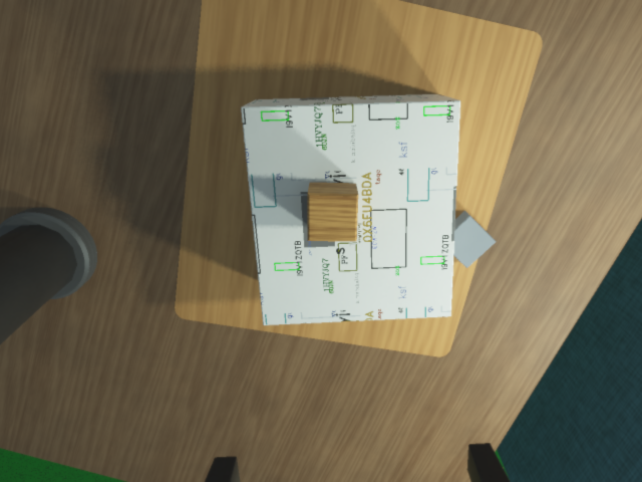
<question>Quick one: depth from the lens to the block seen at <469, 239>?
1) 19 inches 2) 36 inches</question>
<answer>1</answer>
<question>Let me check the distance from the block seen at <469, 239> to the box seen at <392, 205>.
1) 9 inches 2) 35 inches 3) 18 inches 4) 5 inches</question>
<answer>4</answer>
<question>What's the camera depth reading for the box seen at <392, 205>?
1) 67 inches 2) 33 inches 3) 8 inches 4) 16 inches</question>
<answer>4</answer>
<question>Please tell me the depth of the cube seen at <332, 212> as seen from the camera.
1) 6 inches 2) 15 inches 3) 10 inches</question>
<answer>2</answer>
